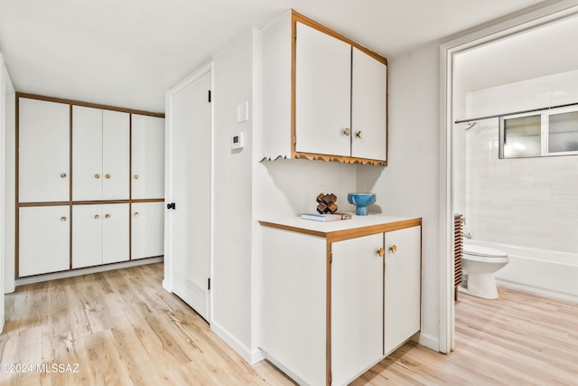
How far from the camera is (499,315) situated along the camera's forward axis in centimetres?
249

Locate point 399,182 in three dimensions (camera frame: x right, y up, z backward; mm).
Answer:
(816, 80, -2195)

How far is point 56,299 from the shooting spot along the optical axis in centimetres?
287

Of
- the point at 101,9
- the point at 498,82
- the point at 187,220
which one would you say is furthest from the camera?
the point at 498,82

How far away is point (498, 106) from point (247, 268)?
11.4ft

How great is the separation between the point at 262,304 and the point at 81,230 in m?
2.87

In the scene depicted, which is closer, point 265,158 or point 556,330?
point 265,158

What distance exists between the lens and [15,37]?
1974mm

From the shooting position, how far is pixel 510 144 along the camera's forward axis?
3.45 metres

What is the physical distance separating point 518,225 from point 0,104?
4914 mm

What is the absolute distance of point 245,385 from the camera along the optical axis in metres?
1.64

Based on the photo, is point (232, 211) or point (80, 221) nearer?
point (232, 211)

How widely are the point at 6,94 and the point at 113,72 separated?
1.33 m

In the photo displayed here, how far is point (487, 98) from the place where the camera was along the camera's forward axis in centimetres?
354

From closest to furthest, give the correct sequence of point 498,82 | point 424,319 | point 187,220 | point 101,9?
point 101,9
point 424,319
point 187,220
point 498,82

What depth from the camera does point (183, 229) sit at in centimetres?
279

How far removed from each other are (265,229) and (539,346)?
6.65 ft

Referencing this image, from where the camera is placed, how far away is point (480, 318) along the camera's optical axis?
2445mm

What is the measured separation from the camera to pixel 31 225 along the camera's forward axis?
324 centimetres

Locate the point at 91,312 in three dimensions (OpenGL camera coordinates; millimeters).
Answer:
(-1708, -1032, -2576)

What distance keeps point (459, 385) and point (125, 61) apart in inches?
124

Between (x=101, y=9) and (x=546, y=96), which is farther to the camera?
(x=546, y=96)

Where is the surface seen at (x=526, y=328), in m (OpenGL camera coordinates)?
(1.82, -1.03, -2.27)
